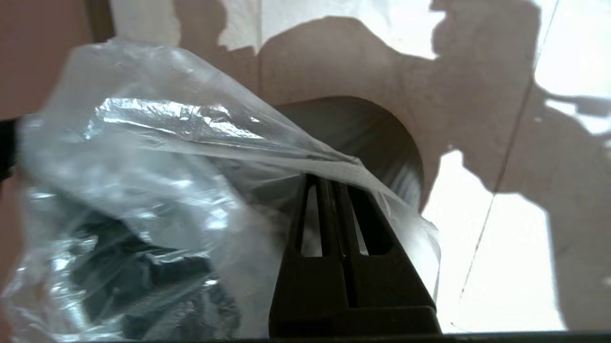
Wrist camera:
1. Say which is more distant from the camera: the spot at pixel <450, 146> or the spot at pixel <539, 21>. Answer in a sentence.
The spot at pixel <450, 146> is further away.
2. Estimate how far the spot at pixel <543, 316> lies from the spot at pixel <250, 54> in the physical scene. Report lengths in inches. Tell me briefly.
approx 18.3 inches
3. How far does the spot at pixel <465, 283> lie from the point of view of this shot in inches? Answer in a sentence.
The camera is 14.3 inches from the spot at pixel <465, 283>.
4. Report the depth value at the spot at pixel <250, 54>. Report lengths in inches. Tell me briefly.
Maybe 15.8 inches.
5. Tell me the distance from the viewpoint to the spot at pixel <543, 316>. Report lengths in inches. Answer in a sentence.
The camera is 13.1 inches from the spot at pixel <543, 316>.
6. Give an estimate of the distance between the spot at pixel <465, 283> and the spot at pixel <580, 281>. Report lengths in inches. Tell me briefly.
Straight line: 4.2 inches.
7. whats closer to the camera the spot at pixel <46, 93> or the spot at pixel <580, 281>
Answer in a sentence.
It's the spot at pixel <580, 281>.
